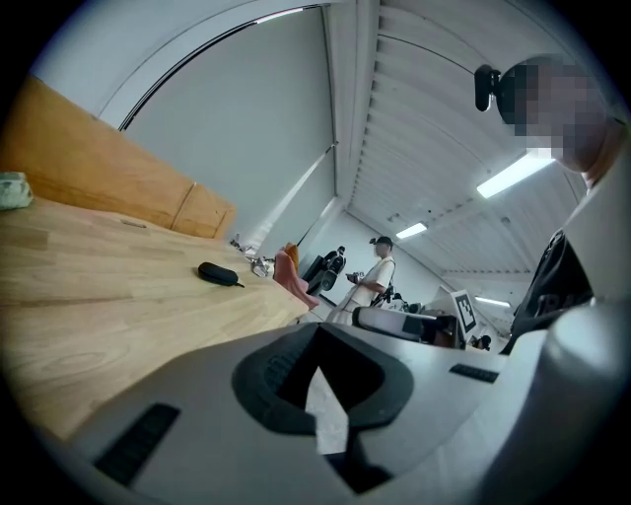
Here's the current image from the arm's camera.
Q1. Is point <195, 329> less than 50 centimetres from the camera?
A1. Yes.

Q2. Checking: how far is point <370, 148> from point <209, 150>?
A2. 226.1 centimetres

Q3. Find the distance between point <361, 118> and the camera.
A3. Approximately 146.2 centimetres.

